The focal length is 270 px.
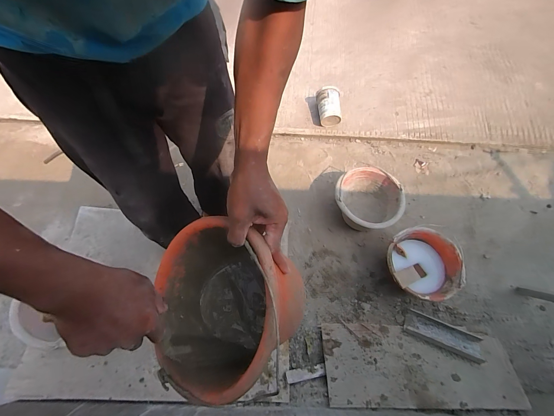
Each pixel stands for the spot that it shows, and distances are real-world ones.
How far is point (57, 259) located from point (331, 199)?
1.039 m

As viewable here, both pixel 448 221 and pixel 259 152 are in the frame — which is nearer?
pixel 259 152

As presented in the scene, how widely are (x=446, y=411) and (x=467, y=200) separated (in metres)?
0.859

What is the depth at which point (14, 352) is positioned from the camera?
0.841m

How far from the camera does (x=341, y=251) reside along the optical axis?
1090 millimetres

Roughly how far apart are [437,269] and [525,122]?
1.068 metres

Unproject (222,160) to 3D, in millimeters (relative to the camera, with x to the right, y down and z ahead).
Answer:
(-133, -115, 668)

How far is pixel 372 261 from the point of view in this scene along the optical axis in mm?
1097

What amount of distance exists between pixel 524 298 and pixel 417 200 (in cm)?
52.8

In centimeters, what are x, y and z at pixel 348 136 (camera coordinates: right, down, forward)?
(35.0, -34.8, 133.1)

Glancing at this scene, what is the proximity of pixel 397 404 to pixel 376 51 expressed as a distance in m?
1.618

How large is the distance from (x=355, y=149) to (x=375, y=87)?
0.353 meters

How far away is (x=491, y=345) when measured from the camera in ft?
3.101

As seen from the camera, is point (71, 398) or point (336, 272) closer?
point (71, 398)

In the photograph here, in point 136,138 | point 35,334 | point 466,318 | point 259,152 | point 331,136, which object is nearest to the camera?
point 259,152

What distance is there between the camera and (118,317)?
0.900 ft

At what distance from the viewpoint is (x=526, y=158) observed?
4.477 ft

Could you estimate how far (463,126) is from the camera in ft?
4.418

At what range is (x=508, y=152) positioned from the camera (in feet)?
4.261

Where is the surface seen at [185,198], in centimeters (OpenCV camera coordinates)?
(-25.4, -2.6, 75.6)

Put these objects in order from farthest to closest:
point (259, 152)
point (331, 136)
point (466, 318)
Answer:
point (331, 136) > point (466, 318) > point (259, 152)

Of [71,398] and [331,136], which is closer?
[71,398]

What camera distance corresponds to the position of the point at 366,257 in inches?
43.38
